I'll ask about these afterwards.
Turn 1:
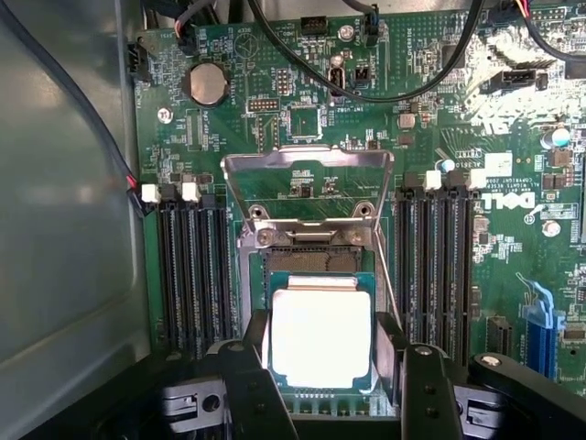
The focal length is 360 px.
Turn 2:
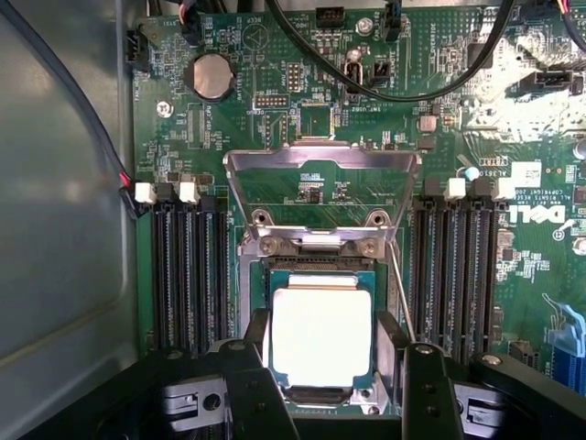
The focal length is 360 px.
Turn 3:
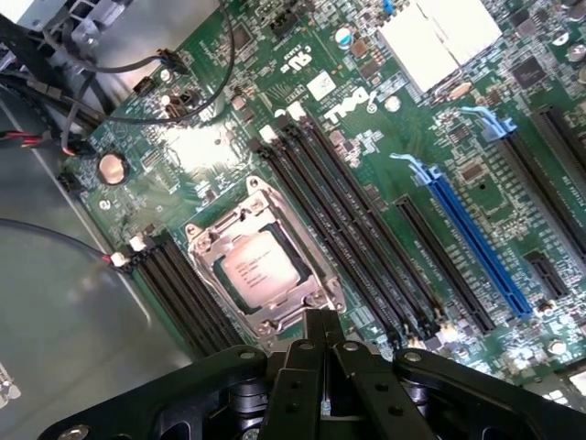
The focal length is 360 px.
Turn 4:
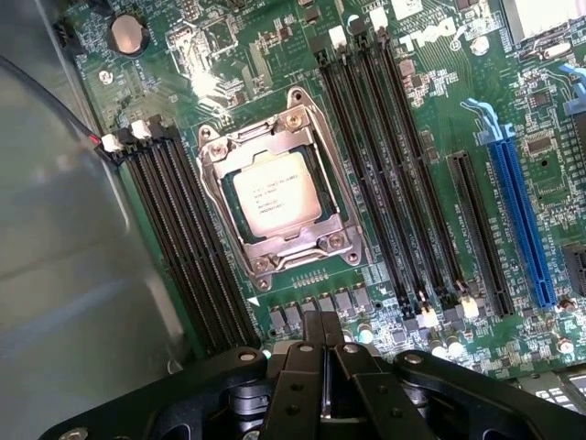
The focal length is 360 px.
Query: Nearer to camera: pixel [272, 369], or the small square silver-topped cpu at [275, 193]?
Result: pixel [272, 369]
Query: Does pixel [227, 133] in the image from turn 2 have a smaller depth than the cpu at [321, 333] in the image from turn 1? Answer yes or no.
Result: no
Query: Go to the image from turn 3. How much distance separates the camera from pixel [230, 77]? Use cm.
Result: approx. 22.0 cm
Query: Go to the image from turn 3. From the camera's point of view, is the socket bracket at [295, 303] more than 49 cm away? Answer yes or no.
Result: no
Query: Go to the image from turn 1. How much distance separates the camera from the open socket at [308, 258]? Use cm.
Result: approx. 18.6 cm
